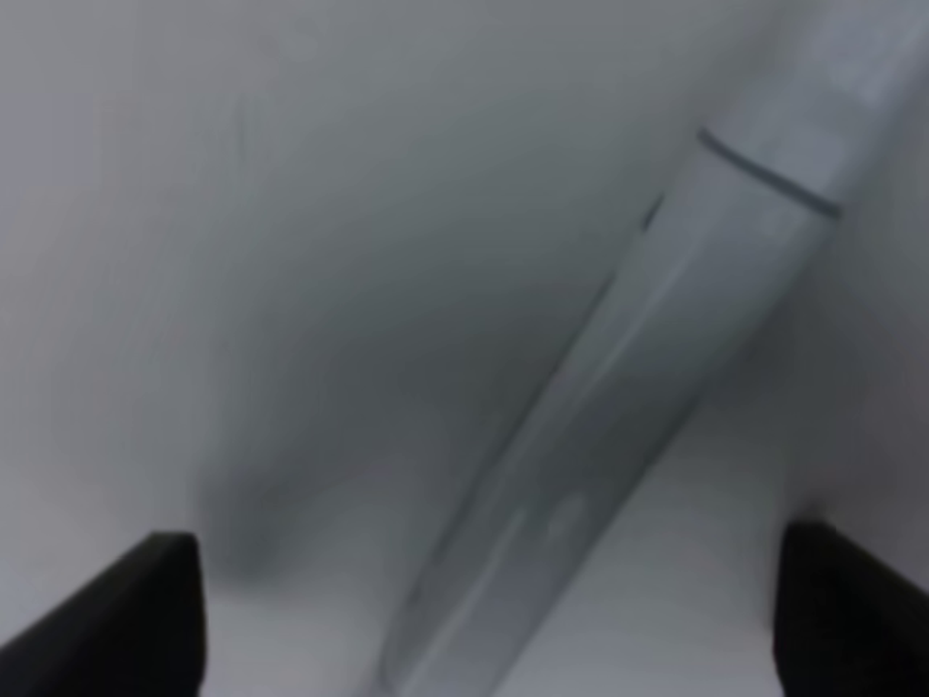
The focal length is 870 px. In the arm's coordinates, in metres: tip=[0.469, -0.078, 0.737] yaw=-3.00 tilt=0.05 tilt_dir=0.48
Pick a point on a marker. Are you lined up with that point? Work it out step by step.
Marker: at (637, 394)
Going straight down, the gripper lands at: (496, 535)
Offset right in the picture ≈ 0.018 m
Offset up in the picture ≈ 0.023 m
Picture right, in the arm's axes = (cos(yaw), sin(yaw)) = (cos(-3.00), sin(-3.00)) = (-0.990, -0.141)
Picture up, in the arm's axes = (-sin(yaw), cos(yaw)) = (0.141, -0.990)
Move = offset right × picture right + offset up × picture up = 0.018 × (-0.990, -0.141) + 0.023 × (0.141, -0.990) = (-0.015, -0.025) m
Target = tip + move = (0.469, -0.078) + (-0.015, -0.025) = (0.454, -0.103) m
Length of the move = √((-0.015)² + (-0.025)²) = 0.029 m
Lined up (within 0.02 m)? 0.029 ≥ 0.02, so no
